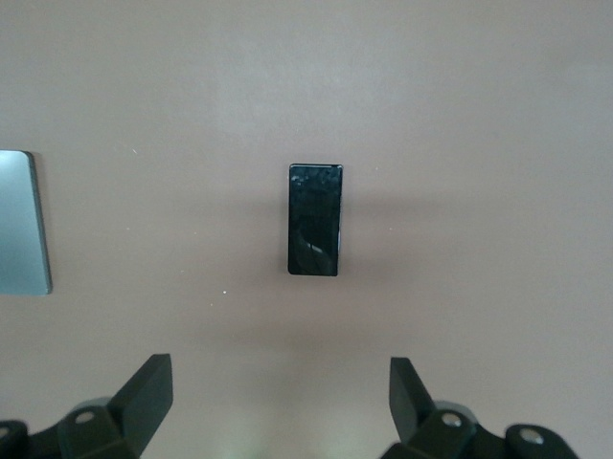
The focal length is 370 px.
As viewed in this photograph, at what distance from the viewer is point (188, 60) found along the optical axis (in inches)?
18.60

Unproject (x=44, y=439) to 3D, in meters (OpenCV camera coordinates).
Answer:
(-0.075, 0.059, 0.104)

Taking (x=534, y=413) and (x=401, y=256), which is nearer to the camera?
(x=401, y=256)

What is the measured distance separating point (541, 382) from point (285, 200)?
48.7cm

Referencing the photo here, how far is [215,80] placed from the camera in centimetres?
47.8

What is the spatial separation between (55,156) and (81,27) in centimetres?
17.3

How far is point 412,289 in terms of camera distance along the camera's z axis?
540mm

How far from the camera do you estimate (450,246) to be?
0.52m

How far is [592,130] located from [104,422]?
1.972ft

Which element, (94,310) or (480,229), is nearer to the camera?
(480,229)

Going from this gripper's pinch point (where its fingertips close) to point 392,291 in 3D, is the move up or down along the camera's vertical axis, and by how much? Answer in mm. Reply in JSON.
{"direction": "down", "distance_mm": 28}

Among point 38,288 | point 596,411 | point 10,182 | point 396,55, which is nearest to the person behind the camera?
point 396,55

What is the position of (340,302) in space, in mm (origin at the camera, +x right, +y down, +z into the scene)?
(47, 106, 548)

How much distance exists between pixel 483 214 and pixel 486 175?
54 millimetres

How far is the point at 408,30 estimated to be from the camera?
1.501 feet

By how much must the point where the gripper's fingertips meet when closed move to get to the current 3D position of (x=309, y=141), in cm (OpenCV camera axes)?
(1.2, -18.0, 33.0)

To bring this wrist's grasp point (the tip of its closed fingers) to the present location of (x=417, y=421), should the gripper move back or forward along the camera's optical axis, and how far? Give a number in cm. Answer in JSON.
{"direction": "back", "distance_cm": 5.0}

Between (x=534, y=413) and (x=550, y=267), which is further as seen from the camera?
(x=534, y=413)

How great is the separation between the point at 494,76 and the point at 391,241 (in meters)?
0.25

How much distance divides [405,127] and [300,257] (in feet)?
0.74

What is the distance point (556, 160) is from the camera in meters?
0.49

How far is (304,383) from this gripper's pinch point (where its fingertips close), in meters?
0.46

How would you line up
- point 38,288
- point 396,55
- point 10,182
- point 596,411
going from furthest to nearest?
1. point 596,411
2. point 38,288
3. point 10,182
4. point 396,55

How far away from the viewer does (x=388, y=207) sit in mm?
512

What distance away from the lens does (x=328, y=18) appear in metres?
0.46

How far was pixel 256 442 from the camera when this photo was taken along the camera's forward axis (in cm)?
61.0

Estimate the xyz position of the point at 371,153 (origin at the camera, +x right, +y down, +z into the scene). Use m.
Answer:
(0.083, -0.104, 0.496)
